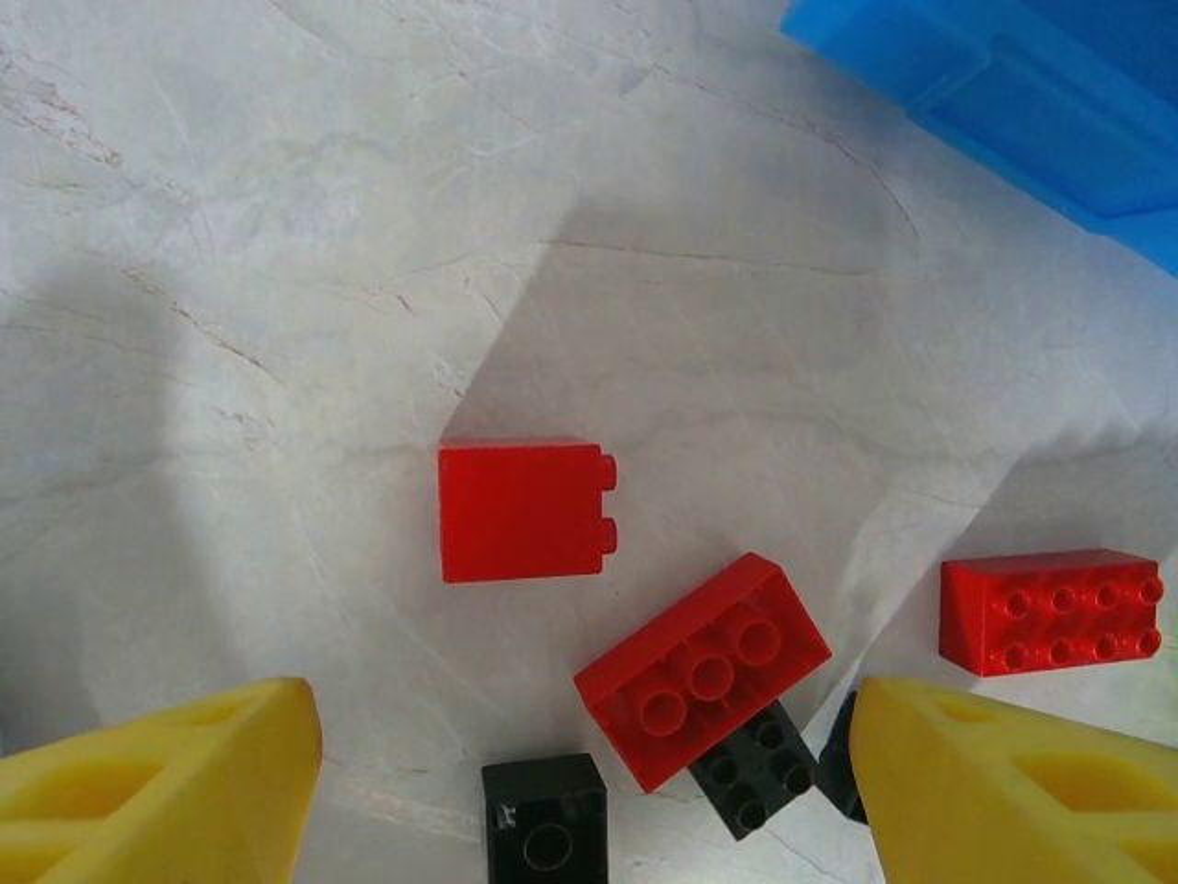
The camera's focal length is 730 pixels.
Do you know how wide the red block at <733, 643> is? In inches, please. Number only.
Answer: 1.4
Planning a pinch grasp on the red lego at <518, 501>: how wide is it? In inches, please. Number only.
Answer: 1.5
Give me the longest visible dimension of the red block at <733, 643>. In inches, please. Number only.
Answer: 2.5
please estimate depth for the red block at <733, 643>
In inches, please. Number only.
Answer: 7.7
